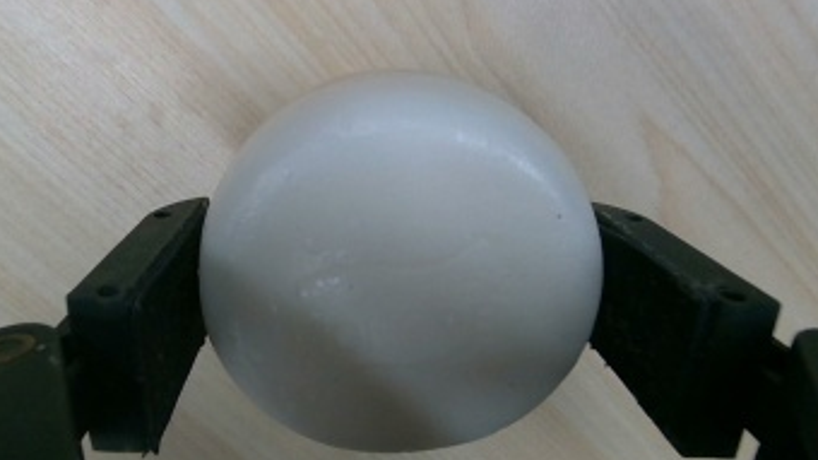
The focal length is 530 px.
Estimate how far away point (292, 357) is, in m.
0.081
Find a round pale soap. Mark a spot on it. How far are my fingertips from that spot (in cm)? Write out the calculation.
Where the fingertips would meet: at (384, 230), depth ≈ 11.2 cm
Round pale soap: at (402, 261), depth ≈ 7.5 cm
Forward = object depth - fingertip depth = 7.5 - 11.2 = -3.7 cm
Right of the fingertips ≈ 0.0 cm
Down from the fingertips ≈ 0.2 cm
Distance = sqrt(forward^2 + right^2 + down^2) = sqrt((-3.7)^2 + 0.0^2 + 0.2^2) = 3.7 cm
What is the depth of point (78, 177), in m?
0.140
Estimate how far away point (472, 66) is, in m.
0.132
